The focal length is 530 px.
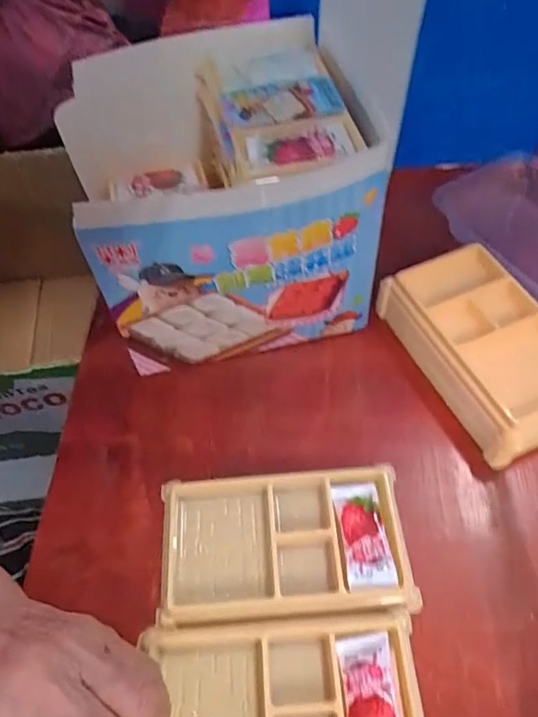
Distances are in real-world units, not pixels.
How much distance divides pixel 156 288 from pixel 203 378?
93mm

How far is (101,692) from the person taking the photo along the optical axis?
20.6 centimetres

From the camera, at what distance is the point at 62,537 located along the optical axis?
0.31 metres

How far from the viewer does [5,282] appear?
867mm

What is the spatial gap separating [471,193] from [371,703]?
39.2cm

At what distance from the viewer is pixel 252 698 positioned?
25.9 cm

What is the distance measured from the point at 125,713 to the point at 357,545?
13.8 cm

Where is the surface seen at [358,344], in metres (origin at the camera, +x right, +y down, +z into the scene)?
(0.064, -0.010, 0.379)

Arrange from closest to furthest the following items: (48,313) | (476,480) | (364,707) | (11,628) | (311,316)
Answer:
(11,628)
(364,707)
(476,480)
(311,316)
(48,313)

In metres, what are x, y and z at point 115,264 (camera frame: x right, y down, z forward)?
(-0.082, -0.050, 0.280)

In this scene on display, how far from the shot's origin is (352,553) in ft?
0.94

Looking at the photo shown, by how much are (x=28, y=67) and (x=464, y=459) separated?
79.5 cm

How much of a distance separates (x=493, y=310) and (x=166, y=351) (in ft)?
0.72

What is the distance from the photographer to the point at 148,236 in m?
0.27

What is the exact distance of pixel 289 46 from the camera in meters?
0.35

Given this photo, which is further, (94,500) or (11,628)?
(94,500)

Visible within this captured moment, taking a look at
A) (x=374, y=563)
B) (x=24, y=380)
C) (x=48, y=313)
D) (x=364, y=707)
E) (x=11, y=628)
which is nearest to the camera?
(x=11, y=628)

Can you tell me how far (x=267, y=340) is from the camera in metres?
0.36

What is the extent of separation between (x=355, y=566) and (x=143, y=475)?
14.0 centimetres

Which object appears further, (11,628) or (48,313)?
(48,313)

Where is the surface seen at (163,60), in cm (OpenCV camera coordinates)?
(-6.9, -19.5, 34.4)

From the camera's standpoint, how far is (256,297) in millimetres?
320

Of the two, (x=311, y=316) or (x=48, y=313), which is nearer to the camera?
(x=311, y=316)
